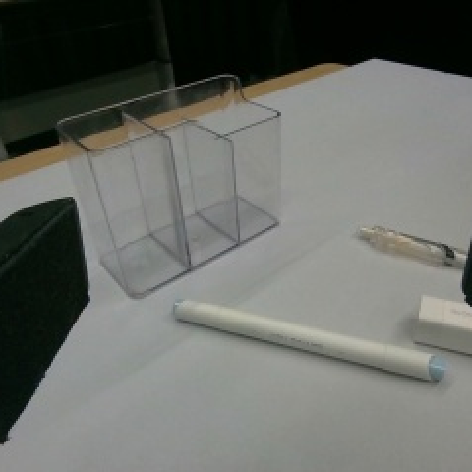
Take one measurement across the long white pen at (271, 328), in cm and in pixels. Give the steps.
True size: about 14.6 cm
Endpoints: (174, 305), (443, 371)
Size in the image = sqrt((443 - 174)^2 + (371 - 305)^2) = 277 px
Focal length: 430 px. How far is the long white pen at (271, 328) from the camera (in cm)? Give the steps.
Distance from the camera = focal length * true size / size in the image = 430 * 14.6 / 277 = 22.7 cm
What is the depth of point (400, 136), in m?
0.444
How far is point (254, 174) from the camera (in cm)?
28.7
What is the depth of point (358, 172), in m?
0.390
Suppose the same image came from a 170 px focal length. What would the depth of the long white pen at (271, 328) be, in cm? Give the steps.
Distance from the camera = focal length * true size / size in the image = 170 * 14.6 / 277 = 9.0 cm
